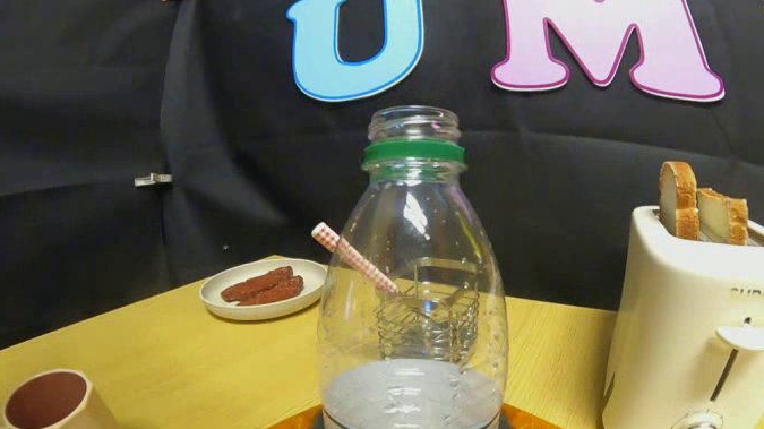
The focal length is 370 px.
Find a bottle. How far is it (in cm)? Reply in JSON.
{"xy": [411, 322], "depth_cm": 9.6}
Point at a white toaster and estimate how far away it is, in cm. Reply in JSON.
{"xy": [718, 299], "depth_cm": 13.9}
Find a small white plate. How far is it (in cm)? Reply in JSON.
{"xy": [306, 268], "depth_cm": 61.5}
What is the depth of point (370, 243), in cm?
10.0
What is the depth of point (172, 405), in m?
0.273
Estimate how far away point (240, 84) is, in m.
0.764
